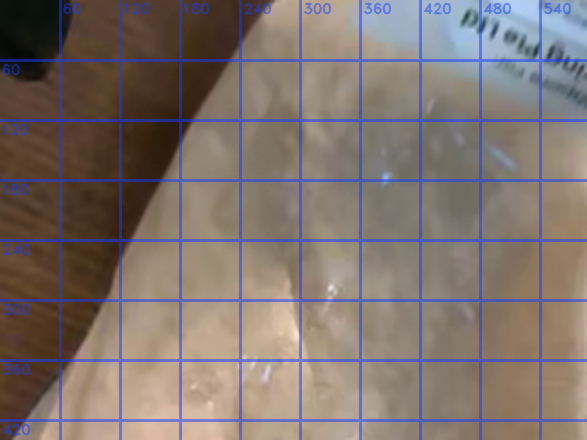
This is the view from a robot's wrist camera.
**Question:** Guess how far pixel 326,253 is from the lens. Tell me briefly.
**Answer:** The camera is 10.9 centimeters from pixel 326,253.

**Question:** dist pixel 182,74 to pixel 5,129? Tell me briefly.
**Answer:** I'd say 3.1 centimeters.

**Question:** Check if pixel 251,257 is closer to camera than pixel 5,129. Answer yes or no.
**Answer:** Yes

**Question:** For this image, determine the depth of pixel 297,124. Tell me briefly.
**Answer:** 10.9 centimeters from the camera.

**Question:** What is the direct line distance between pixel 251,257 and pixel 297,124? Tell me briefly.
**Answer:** About 2.1 centimeters, straight-line.

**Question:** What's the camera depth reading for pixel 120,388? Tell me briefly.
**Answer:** I'd say 11.4 centimeters.

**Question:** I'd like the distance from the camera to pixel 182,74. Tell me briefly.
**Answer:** It's about 13.8 centimeters away.

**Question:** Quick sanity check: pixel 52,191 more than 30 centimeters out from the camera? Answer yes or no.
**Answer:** No

